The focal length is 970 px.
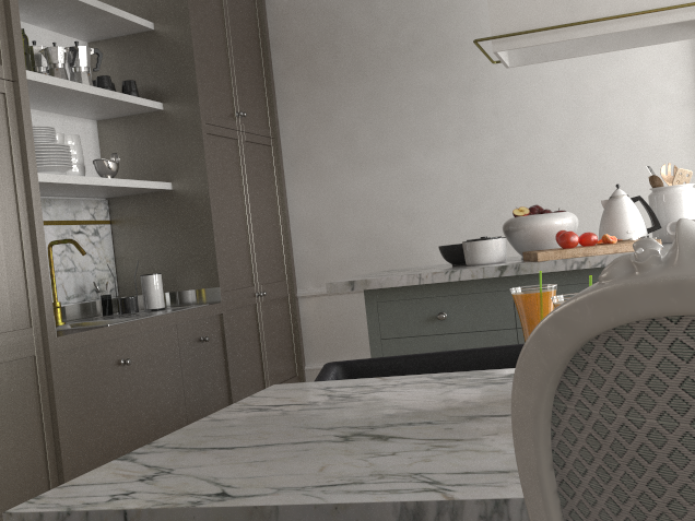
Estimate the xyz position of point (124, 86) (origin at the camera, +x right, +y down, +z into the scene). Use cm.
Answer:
(-101, -78, 436)

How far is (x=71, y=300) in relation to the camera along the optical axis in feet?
13.8

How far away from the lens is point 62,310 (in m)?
4.14

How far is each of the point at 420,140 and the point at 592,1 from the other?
188 cm

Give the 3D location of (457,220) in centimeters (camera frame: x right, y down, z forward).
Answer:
(59, -22, 519)

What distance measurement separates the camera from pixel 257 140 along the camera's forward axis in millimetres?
5153

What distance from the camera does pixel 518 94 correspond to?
5.06 metres

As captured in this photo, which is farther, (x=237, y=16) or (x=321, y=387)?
(x=237, y=16)

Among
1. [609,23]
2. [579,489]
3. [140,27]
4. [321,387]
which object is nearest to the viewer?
[579,489]

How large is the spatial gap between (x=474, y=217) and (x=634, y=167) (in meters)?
0.85

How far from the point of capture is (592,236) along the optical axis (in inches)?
128

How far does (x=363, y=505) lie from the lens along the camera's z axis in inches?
38.1

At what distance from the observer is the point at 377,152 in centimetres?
529

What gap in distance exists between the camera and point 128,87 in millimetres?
4353

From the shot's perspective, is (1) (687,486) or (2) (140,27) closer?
(1) (687,486)

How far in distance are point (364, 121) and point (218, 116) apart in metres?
0.94

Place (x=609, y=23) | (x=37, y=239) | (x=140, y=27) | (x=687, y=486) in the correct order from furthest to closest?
1. (x=140, y=27)
2. (x=609, y=23)
3. (x=37, y=239)
4. (x=687, y=486)

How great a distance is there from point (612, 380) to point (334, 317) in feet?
16.0

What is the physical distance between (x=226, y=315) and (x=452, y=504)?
3609mm

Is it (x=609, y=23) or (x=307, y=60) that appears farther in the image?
(x=307, y=60)

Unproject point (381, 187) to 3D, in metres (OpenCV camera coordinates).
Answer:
(0.19, -0.40, 5.29)

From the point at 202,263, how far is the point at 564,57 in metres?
1.84

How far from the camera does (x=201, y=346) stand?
422 centimetres
